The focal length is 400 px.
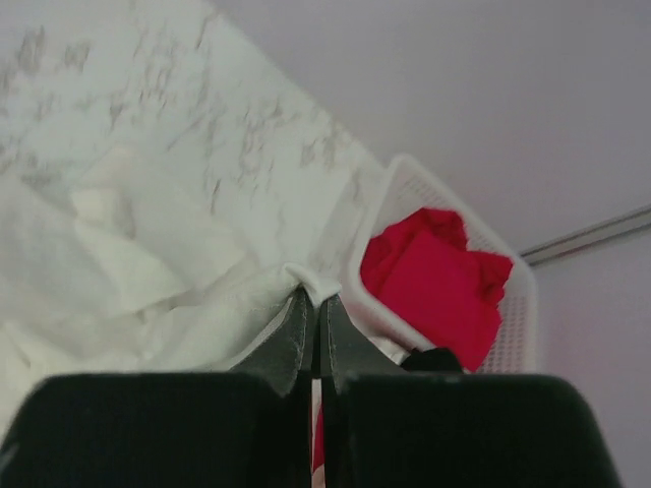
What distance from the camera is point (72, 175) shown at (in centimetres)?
42.8

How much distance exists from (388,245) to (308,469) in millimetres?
558

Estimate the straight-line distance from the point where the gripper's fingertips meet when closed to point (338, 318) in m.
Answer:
0.04

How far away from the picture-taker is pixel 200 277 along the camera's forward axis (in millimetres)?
465

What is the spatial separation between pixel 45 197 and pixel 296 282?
0.39 m

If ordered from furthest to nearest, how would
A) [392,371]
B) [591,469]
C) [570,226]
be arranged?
[570,226] → [392,371] → [591,469]

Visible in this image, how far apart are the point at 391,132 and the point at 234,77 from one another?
265 millimetres

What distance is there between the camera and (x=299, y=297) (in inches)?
5.31

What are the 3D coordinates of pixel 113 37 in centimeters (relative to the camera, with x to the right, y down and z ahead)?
(-27.5, -27.2, 51.5)

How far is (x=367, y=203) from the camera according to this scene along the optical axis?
665 millimetres

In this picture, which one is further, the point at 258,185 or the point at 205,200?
the point at 258,185

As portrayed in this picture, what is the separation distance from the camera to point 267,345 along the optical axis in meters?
0.09

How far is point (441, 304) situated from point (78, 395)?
24.11 inches

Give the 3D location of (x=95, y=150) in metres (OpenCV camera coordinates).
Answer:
(-0.261, -0.107, 0.450)

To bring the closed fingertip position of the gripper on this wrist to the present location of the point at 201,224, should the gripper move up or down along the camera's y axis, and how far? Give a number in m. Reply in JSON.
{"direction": "up", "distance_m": 0.046}

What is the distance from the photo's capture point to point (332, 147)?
2.190 ft

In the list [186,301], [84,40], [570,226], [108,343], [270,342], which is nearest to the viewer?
[270,342]

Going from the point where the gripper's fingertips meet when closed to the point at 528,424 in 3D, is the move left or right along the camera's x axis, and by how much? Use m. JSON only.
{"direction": "right", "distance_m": 0.018}

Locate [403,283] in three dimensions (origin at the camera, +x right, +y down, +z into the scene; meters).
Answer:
(0.117, 0.056, 0.587)

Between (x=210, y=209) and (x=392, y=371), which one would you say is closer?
(x=392, y=371)

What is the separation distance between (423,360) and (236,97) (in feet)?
1.48

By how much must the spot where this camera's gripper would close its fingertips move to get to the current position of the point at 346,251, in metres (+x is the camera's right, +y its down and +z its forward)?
(0.036, -0.011, 0.453)

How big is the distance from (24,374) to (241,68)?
1.626 ft

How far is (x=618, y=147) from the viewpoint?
0.54m

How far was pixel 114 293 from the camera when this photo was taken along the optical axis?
0.41m

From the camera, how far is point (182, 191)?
492mm
